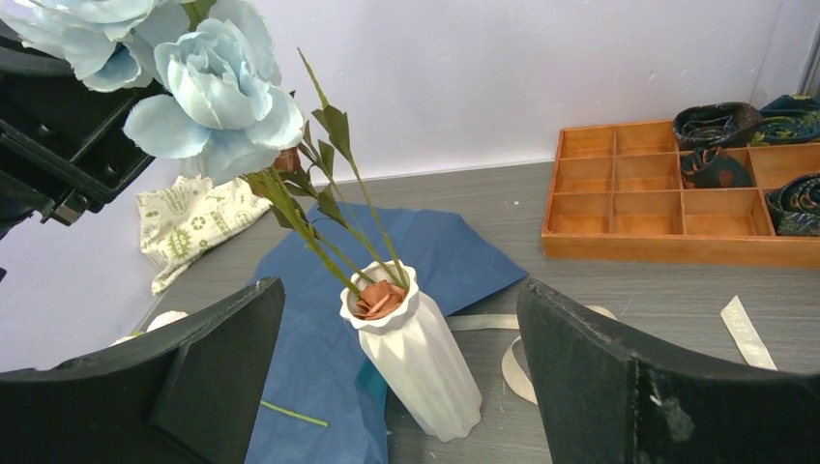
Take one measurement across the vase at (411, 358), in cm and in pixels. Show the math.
Actual size: about 7.3 cm
Edges: (383, 376), (451, 333)
Size in the image = sqrt((451 - 383)^2 + (376 - 333)^2) = 80 px
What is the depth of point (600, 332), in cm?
9.3
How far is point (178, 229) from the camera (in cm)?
89.5
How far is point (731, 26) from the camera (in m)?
0.565
